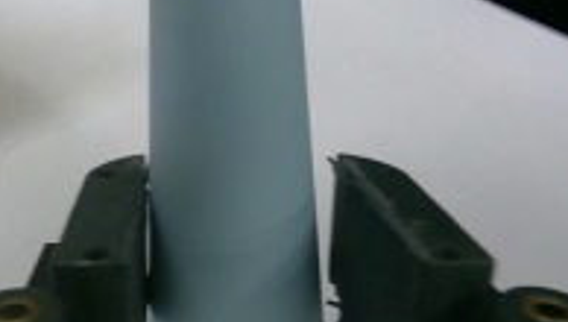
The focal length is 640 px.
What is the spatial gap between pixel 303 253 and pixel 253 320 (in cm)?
1.2

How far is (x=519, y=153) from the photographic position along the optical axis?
0.31 meters

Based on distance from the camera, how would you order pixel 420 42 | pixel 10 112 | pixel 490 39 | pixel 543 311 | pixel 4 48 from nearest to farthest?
pixel 543 311, pixel 10 112, pixel 4 48, pixel 420 42, pixel 490 39

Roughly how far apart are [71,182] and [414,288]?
0.16 m

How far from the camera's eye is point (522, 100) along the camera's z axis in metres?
0.35

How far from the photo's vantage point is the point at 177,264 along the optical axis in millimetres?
92

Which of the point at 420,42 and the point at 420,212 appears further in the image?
the point at 420,42

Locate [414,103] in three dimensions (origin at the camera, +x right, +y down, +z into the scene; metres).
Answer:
(0.061, -0.027, 0.318)

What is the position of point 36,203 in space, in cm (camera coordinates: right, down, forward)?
(-7.9, 1.4, 19.5)

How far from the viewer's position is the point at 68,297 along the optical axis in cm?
7.2

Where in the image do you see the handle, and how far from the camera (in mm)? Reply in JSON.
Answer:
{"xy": [229, 106], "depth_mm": 91}

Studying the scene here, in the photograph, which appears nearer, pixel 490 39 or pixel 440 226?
pixel 440 226

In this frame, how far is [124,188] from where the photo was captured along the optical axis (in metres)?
0.09

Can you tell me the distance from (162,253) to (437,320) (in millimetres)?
39

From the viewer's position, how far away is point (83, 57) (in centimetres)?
26.6

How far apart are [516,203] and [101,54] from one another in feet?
0.61

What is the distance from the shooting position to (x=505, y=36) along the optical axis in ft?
1.36

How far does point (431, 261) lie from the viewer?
0.08 m
